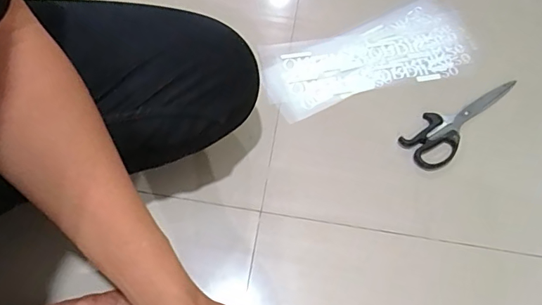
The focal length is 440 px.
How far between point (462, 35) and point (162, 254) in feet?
1.751

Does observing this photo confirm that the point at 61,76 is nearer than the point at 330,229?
Yes

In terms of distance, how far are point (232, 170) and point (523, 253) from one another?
1.160 feet

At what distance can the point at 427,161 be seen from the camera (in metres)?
0.556

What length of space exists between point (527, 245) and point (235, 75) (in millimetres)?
386

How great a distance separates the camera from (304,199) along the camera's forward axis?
53.5cm

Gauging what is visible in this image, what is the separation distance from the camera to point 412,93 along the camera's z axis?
0.599 m

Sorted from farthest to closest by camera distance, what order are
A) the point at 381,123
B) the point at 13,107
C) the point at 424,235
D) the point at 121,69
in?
the point at 381,123
the point at 424,235
the point at 121,69
the point at 13,107

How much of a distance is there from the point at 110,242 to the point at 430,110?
0.427 m

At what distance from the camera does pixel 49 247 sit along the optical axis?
0.589 metres

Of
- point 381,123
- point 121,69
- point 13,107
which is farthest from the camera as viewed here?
point 381,123

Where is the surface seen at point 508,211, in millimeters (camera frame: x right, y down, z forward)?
(284, 71, 528)

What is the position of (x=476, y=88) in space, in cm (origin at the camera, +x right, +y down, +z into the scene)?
(28.1, -8.7, 59.8)

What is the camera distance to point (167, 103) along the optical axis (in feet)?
1.343

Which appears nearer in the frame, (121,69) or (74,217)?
(74,217)

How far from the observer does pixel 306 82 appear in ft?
1.994

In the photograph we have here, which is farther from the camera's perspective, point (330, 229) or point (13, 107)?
point (330, 229)

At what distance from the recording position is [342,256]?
1.729ft

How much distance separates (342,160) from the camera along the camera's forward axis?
561 millimetres

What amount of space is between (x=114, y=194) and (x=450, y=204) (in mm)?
386

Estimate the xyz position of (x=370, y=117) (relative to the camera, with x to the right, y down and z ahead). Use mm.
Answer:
(130, -46, 580)

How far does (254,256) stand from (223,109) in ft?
0.639

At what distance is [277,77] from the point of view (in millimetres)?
610
